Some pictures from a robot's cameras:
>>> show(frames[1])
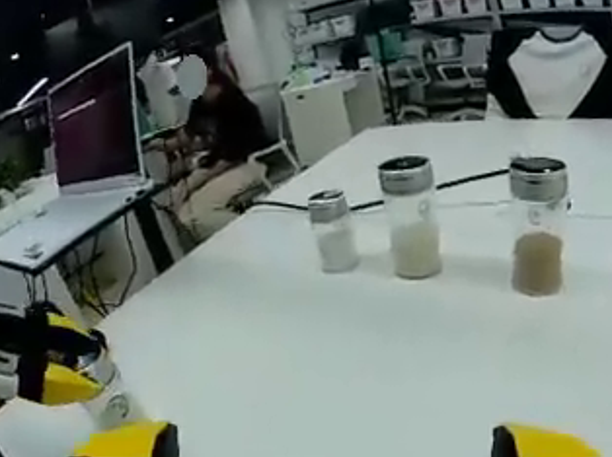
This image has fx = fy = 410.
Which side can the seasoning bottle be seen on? right
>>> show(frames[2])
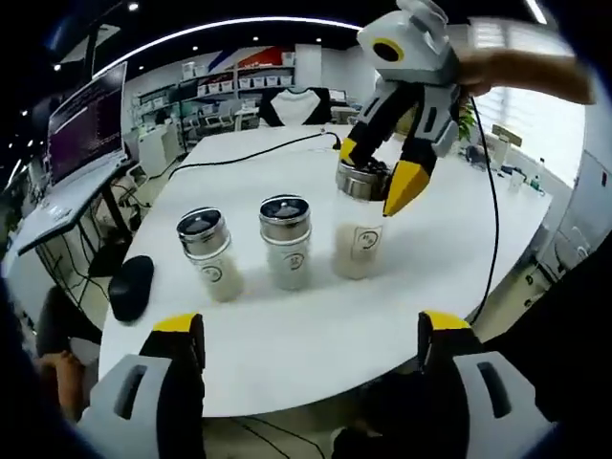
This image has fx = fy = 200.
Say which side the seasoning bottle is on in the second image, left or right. left
